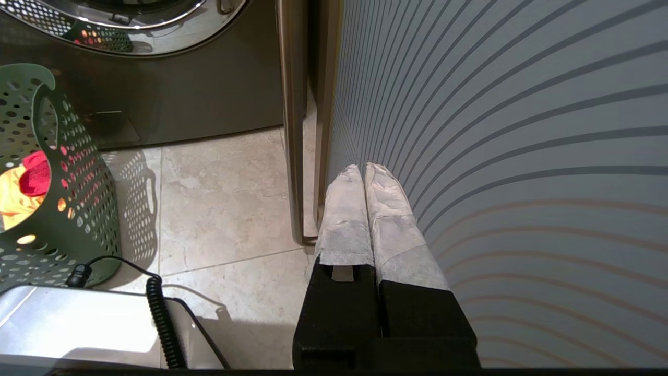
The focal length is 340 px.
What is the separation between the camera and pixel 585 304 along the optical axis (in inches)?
6.45

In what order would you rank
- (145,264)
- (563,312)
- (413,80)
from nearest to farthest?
(563,312) → (413,80) → (145,264)

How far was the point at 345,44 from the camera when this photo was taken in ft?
1.194

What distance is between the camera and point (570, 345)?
0.583ft

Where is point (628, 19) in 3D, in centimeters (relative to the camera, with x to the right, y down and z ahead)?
(10.0, -5.8, 11.5)

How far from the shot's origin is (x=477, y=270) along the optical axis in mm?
235

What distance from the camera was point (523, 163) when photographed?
0.582 feet

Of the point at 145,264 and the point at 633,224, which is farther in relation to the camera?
the point at 145,264

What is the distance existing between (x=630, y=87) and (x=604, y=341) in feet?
0.386

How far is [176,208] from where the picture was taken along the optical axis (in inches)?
32.60

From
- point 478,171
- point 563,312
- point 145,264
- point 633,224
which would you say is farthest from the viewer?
point 145,264

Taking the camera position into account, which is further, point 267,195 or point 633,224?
point 267,195

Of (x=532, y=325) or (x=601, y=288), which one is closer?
(x=601, y=288)

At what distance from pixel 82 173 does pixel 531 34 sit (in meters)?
0.746

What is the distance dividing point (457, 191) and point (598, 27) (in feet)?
0.408

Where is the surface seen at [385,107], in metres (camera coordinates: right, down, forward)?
(0.045, -0.073, 0.306)

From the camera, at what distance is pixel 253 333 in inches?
26.89

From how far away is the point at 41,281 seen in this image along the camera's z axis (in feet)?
1.966

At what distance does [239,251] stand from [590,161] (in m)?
0.735

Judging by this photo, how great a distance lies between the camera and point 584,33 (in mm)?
131

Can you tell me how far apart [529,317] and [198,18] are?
0.728 meters

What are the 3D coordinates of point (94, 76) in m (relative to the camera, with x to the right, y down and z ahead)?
(-0.514, -0.237, 0.712)

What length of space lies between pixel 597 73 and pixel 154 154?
3.193ft
